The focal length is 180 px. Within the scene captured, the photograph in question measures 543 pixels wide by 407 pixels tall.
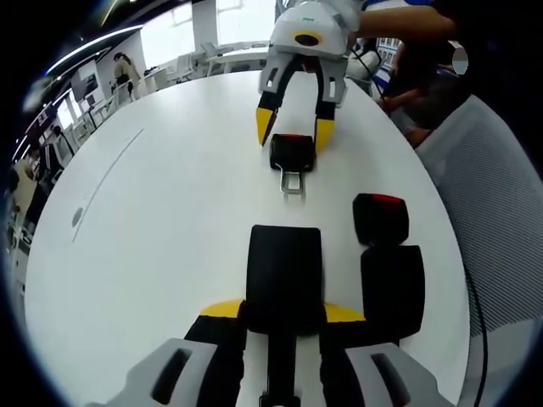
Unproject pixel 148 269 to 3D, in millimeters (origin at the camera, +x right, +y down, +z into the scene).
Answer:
(-122, 49, 130)

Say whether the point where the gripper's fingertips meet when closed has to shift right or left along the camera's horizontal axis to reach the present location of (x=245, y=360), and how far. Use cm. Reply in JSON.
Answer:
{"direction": "left", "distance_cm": 2.8}

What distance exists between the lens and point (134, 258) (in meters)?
0.134

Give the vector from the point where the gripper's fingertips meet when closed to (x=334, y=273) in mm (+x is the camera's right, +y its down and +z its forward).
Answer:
(41, -13, 20)

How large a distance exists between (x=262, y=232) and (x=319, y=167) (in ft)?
0.394

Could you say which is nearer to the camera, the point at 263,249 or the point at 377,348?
the point at 377,348

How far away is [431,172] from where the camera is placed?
0.231 meters

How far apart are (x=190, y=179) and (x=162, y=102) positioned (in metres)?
0.442

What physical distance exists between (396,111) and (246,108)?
1.024 metres

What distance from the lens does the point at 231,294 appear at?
0.412 ft

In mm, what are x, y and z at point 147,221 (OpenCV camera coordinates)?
(-144, 5, 157)

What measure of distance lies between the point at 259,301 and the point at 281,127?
0.238 m

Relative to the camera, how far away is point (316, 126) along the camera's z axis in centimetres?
19.1

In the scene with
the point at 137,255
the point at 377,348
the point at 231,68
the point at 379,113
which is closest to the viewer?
the point at 377,348

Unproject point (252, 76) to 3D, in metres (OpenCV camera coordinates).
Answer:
(-0.089, -0.457, 0.447)

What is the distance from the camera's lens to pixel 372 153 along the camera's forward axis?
8.78 inches

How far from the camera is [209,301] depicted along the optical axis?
0.397 feet

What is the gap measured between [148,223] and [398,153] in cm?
35.8

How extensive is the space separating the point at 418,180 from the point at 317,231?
20.3 cm

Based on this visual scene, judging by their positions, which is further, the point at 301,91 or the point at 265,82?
the point at 301,91

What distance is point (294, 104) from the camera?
30.0cm

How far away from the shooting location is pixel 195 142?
230 mm

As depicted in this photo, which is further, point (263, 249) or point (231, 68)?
point (231, 68)

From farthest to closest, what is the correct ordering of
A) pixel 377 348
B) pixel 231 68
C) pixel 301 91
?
pixel 231 68
pixel 301 91
pixel 377 348

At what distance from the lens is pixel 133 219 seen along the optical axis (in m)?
0.158

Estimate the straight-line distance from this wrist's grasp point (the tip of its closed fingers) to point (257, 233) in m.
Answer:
0.051

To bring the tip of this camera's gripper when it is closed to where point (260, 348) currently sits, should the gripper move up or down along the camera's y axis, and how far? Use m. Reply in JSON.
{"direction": "down", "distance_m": 0.036}
